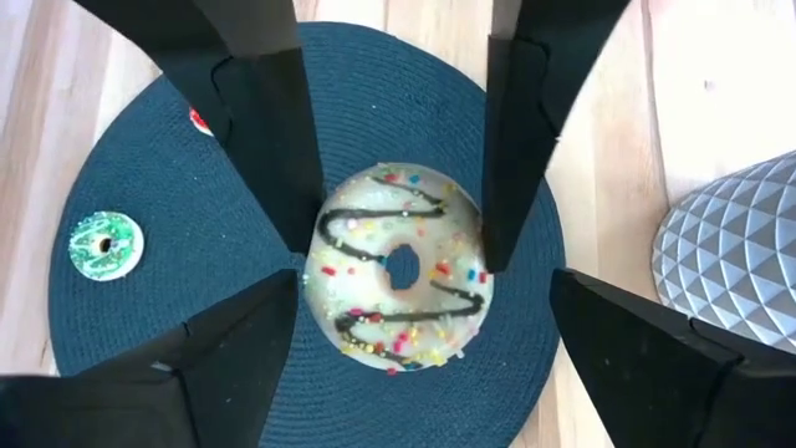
the cream donut seen at x=399, y=205 offset from fingertips: 1.0 centimeters to the left, 2.6 centimeters up, 0.7 centimeters back.
